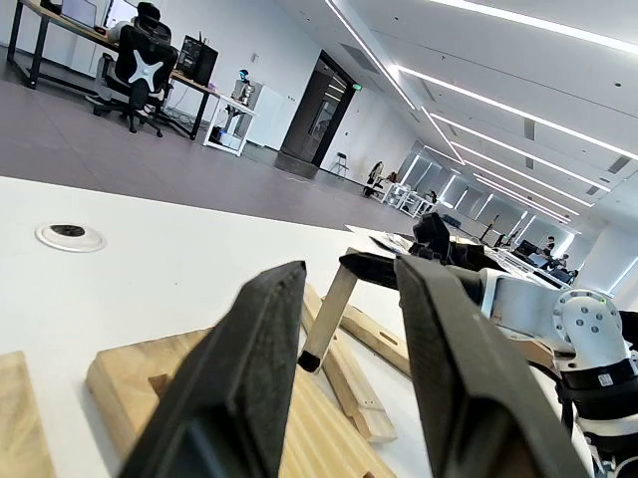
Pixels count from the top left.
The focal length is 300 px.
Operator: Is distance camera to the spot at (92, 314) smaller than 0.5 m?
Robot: Yes
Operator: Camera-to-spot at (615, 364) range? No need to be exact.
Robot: About 0.26 m
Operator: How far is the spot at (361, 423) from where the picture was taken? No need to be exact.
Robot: About 0.29 m
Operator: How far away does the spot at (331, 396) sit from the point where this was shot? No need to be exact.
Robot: About 0.31 m
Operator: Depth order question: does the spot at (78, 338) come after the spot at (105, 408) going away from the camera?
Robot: Yes
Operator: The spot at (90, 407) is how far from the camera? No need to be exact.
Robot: About 0.20 m
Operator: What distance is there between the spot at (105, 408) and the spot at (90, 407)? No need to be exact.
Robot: About 0.02 m
